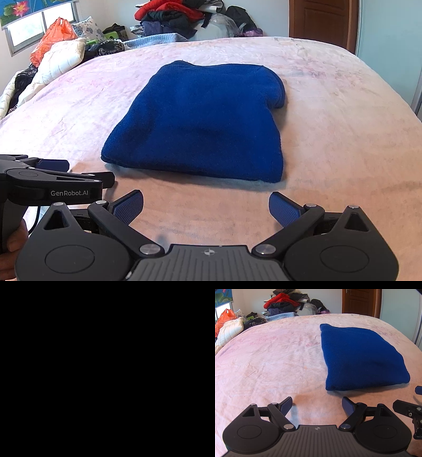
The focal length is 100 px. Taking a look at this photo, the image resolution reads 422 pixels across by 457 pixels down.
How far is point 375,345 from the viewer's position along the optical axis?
0.214m

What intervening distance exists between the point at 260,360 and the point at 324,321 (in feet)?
1.332

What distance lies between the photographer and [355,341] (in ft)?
0.751

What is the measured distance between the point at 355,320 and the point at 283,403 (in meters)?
0.614

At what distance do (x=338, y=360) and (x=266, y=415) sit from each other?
15.0 centimetres

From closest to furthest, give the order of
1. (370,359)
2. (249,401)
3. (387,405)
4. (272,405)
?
(272,405)
(387,405)
(249,401)
(370,359)

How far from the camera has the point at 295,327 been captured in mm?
433

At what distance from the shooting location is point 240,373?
0.733ft

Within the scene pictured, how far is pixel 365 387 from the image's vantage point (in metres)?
0.159

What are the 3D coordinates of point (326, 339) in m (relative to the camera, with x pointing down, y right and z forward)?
(-0.091, 0.024, 0.233)

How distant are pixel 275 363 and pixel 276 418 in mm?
198

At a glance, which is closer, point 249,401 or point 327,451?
point 327,451

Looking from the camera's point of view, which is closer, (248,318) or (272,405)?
(272,405)

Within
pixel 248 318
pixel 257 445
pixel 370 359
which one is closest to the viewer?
pixel 257 445

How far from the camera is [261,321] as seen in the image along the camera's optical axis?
65.6 centimetres

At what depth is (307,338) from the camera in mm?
328

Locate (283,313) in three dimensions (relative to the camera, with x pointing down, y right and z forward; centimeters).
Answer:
(-63.8, -34.2, 81.3)

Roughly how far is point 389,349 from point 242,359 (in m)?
0.468

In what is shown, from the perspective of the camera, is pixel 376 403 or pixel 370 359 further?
pixel 370 359

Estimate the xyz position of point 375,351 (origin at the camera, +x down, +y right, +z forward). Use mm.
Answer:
(-57, 144, 201)

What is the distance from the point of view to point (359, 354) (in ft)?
0.650

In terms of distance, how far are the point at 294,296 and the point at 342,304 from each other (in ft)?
3.740

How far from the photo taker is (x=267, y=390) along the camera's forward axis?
18.0 centimetres
